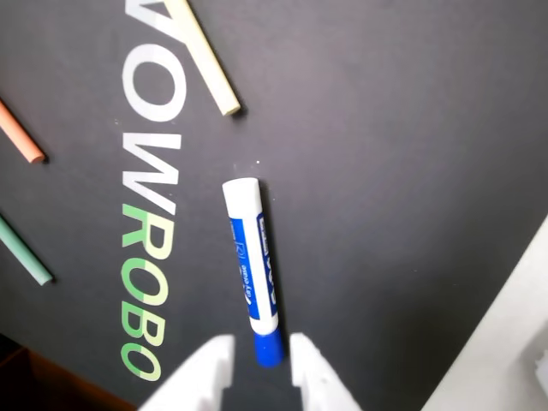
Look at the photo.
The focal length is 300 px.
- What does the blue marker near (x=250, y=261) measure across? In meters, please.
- 0.016 meters
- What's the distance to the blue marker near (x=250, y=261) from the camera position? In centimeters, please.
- 15.7 centimeters
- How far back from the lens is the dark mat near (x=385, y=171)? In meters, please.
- 0.139 meters
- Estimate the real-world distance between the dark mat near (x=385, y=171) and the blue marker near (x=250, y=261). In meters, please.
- 0.081 meters
